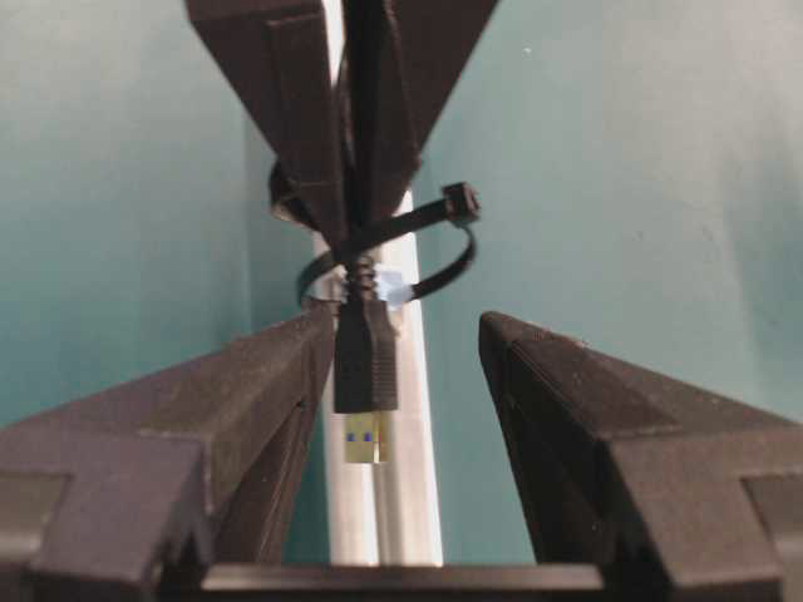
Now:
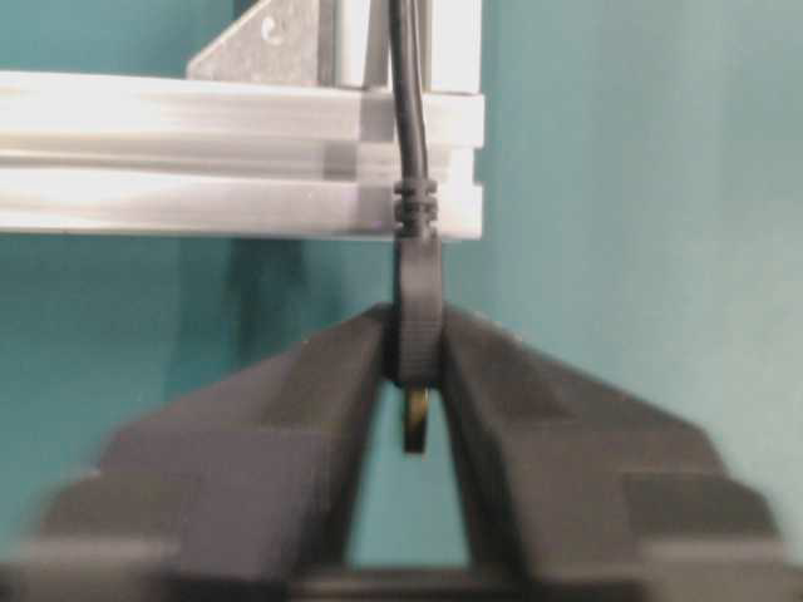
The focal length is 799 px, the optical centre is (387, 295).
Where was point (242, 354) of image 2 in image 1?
out of view
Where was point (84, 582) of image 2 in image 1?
on the gripper
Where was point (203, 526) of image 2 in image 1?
on the gripper
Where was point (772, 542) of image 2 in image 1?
on the gripper
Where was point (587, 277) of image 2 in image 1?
out of view
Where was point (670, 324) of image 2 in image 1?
out of view
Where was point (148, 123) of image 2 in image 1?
out of view
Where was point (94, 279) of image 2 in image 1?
out of view
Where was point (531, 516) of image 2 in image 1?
on the gripper
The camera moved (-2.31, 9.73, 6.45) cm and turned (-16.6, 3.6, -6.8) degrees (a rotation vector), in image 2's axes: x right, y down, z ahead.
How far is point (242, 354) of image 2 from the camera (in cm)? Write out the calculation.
In image 1: out of view, so can't triangulate
Estimated depth ≈ 18.4 cm
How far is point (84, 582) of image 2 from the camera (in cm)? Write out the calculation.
In image 1: it moves with the camera, so can't triangulate
Estimated depth ≈ 6.1 cm
